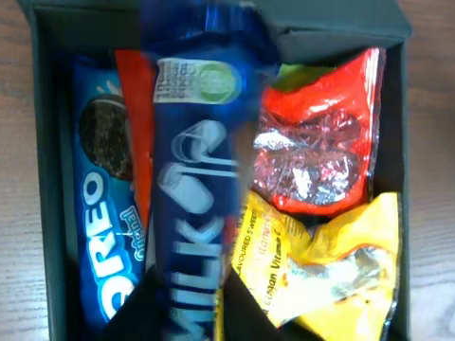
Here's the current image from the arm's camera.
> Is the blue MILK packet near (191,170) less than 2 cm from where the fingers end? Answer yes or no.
no
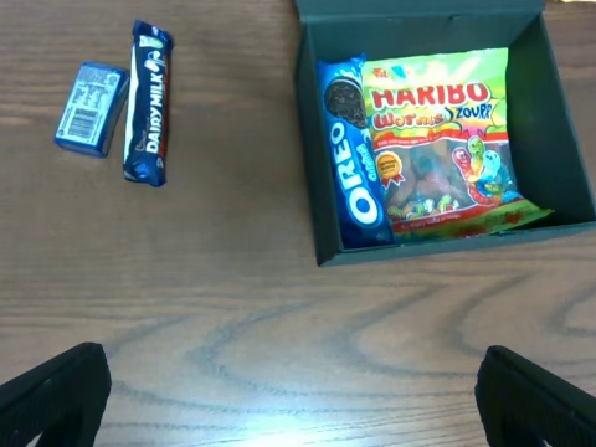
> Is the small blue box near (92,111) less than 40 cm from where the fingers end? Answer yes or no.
yes
